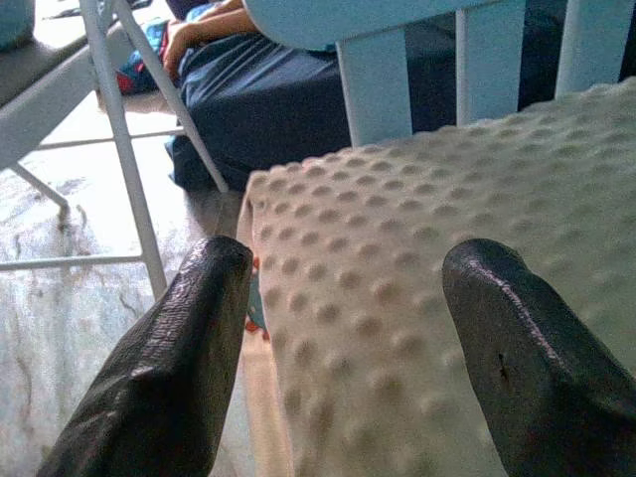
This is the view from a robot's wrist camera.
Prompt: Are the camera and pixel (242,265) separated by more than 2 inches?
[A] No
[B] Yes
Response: B

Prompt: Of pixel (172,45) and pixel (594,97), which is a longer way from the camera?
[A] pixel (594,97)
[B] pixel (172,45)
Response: B

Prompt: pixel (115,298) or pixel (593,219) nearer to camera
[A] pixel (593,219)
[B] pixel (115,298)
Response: A

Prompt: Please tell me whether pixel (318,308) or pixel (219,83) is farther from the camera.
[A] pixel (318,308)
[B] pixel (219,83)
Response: B

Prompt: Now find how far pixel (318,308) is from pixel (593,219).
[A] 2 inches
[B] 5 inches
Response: B

